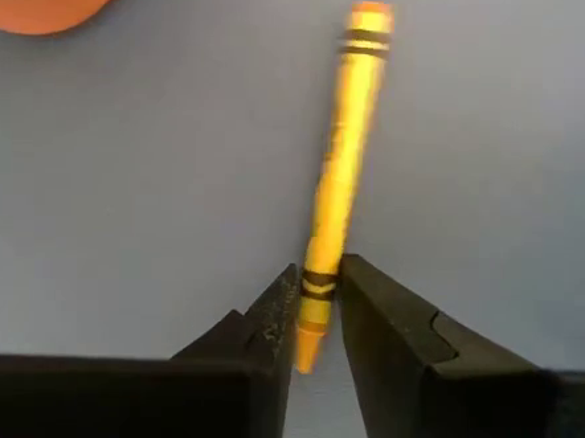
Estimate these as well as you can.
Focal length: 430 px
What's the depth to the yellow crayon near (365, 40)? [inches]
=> 3.8
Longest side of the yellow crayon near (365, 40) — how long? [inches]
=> 3.4
